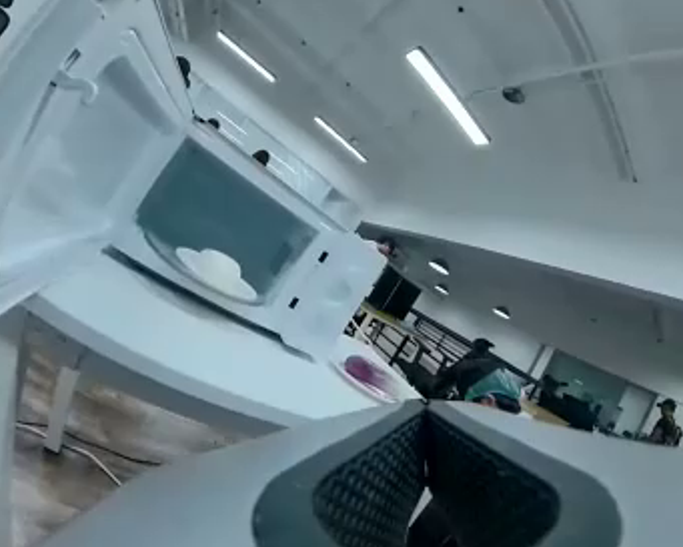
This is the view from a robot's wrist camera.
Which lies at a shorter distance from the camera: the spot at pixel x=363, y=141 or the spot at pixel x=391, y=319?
The spot at pixel x=391, y=319.

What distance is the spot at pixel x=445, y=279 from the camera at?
5.26 m.

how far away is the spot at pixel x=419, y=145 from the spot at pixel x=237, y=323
5.05 m.

